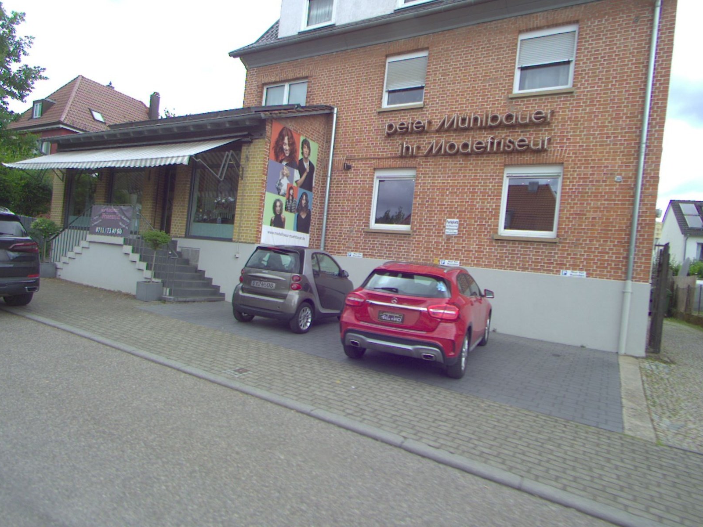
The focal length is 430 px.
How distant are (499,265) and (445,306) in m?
5.21

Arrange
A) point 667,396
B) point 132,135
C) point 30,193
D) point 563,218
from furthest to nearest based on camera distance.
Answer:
1. point 30,193
2. point 132,135
3. point 563,218
4. point 667,396

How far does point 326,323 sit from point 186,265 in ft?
15.4

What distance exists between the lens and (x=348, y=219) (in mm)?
12442

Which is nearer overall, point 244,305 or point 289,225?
point 244,305

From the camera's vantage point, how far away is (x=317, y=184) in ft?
42.3

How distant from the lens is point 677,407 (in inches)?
222

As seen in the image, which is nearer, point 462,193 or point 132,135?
point 462,193

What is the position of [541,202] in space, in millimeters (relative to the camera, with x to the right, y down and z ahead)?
(6195, -1912, 14091)

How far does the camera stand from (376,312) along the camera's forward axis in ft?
19.2

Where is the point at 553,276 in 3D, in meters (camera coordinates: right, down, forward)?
(4.50, 0.27, 9.58)

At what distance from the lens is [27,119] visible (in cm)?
3091

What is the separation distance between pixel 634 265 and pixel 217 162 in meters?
11.0

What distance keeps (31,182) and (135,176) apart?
17.4ft

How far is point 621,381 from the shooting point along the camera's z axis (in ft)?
21.6

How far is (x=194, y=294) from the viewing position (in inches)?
421

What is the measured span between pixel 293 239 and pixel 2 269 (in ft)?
21.2

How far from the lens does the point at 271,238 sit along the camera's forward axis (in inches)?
444

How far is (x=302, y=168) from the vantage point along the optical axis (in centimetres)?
1215

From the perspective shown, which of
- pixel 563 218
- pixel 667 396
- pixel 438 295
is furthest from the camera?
pixel 563 218

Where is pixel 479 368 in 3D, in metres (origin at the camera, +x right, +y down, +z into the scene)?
(1.96, 1.56, 6.59)

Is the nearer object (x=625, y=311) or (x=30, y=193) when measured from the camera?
(x=625, y=311)

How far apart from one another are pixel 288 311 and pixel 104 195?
1017 centimetres
